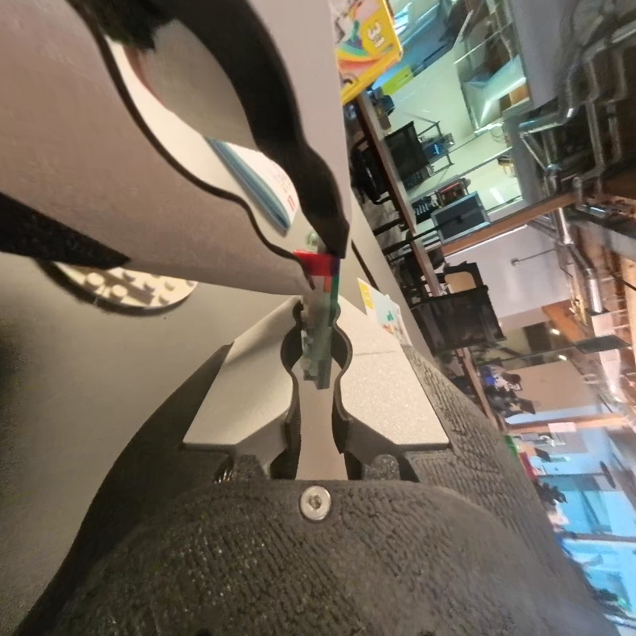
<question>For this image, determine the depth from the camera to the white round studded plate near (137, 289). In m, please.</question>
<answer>Close to 0.109 m.</answer>
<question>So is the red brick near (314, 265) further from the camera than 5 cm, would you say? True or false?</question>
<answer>true</answer>
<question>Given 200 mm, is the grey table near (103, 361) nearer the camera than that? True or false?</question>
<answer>true</answer>
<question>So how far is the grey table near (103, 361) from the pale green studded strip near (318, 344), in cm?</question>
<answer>About 7.9 cm apart.</answer>
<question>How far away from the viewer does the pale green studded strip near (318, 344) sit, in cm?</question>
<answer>Somewhere near 11.3 cm.</answer>
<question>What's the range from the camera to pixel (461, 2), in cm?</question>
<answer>Close to 453.5 cm.</answer>
